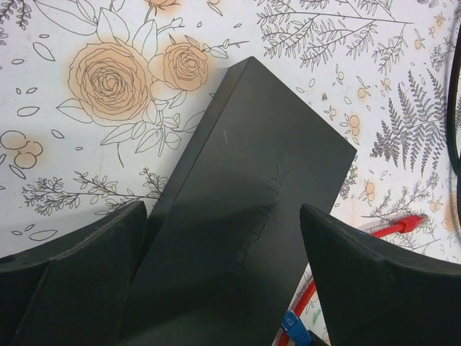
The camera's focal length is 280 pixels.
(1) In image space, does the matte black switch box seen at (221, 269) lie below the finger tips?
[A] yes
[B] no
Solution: A
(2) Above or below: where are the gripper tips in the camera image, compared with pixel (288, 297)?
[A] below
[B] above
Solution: B
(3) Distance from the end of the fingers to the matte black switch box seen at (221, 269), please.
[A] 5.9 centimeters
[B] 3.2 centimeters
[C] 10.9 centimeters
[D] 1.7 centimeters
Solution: B
